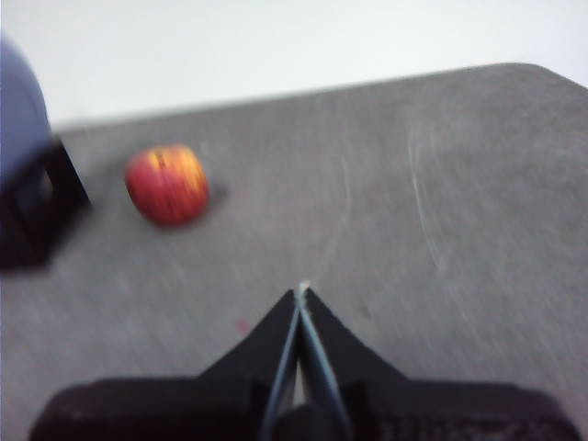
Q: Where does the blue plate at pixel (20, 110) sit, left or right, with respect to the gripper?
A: Easy: left.
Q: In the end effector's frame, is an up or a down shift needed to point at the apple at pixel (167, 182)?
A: You'd move down.
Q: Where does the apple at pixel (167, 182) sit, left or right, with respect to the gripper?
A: Easy: left.
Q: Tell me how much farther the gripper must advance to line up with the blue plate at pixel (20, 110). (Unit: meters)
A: 0.288 meters more.
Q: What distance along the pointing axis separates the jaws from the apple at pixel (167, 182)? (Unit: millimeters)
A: Roughly 259 millimeters.
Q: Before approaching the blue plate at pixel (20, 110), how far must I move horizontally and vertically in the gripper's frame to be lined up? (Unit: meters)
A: It's 0.264 meters left and 0.026 meters up.
